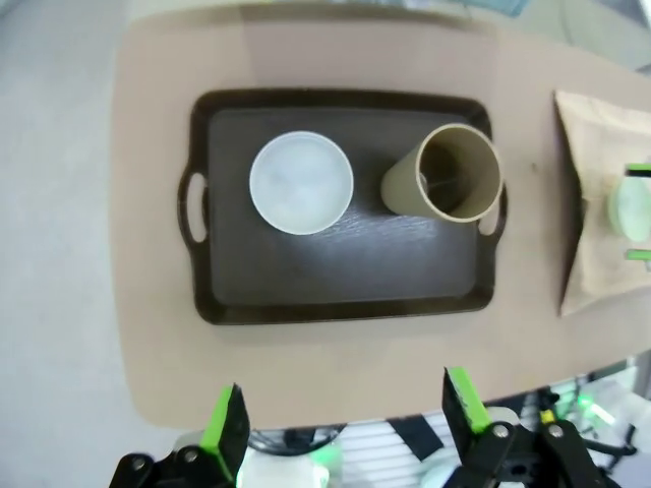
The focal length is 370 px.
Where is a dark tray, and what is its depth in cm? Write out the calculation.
Pixel: (380, 263)
Opposite edges: (337, 90), (346, 318)
Apparent span = sqrt((346 - 337)^2 + (318 - 90)^2) = 228 px
Actual span: about 30.1 cm
Distance = focal length * actual span / apparent span = 370 * 30.1 / 228 = 48.8 cm
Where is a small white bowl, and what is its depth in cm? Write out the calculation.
Pixel: (301, 173)
Opposite edges: (249, 183), (353, 183)
Apparent span = 353 - 249 = 104 px
Actual span: about 12.6 cm
Distance = focal length * actual span / apparent span = 370 * 12.6 / 104 = 44.8 cm
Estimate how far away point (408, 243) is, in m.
0.495
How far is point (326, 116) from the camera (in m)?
0.457
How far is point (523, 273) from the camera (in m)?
0.549
